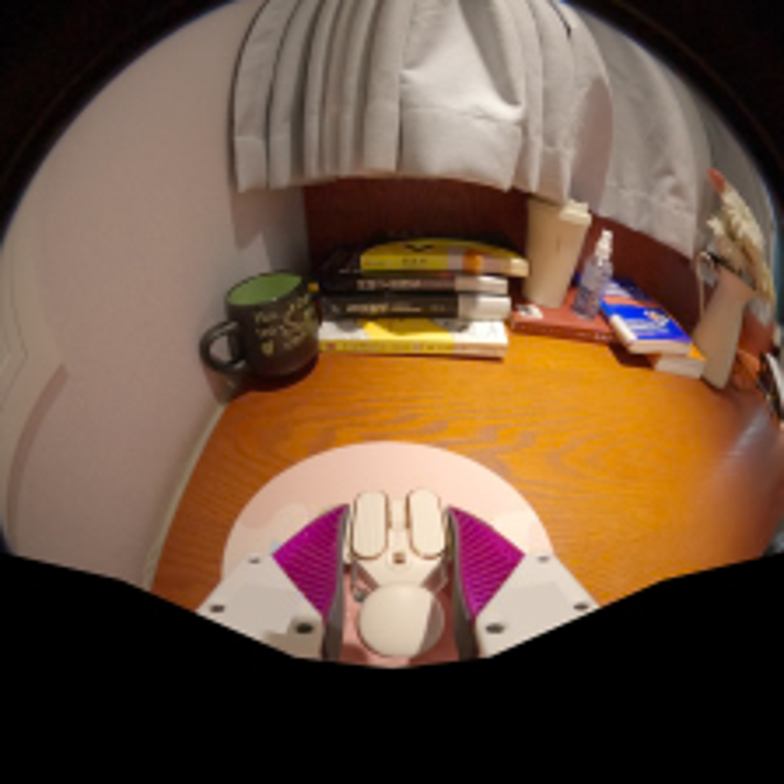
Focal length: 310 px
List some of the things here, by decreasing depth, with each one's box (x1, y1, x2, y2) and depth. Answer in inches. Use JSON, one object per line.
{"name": "book", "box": [508, 287, 620, 343], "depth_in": 14.2}
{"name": "book", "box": [315, 248, 511, 298], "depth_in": 13.8}
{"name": "book", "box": [318, 290, 511, 322], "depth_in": 13.6}
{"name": "book", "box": [360, 238, 528, 276], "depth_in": 13.4}
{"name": "book", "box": [318, 318, 508, 357], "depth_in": 13.4}
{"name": "clear spray bottle", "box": [574, 231, 612, 318], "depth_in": 12.5}
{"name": "white paper cup", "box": [522, 196, 592, 308], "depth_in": 11.9}
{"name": "black mug", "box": [200, 273, 318, 378], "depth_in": 10.0}
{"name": "pink round mat", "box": [224, 441, 553, 665], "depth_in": 8.8}

